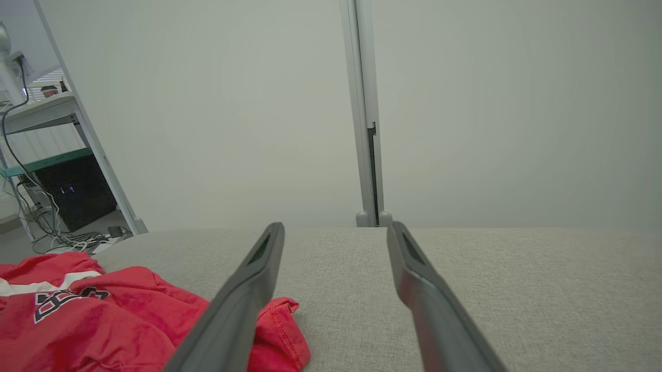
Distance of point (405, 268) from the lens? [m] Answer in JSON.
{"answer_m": 0.082}
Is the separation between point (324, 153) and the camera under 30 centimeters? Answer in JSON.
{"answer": false}
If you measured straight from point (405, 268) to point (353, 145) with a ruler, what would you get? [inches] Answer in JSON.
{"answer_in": 25.3}
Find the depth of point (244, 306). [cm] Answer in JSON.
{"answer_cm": 7.0}
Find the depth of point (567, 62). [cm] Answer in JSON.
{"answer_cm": 49.8}
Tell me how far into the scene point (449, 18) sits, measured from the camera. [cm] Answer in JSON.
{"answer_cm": 51.9}
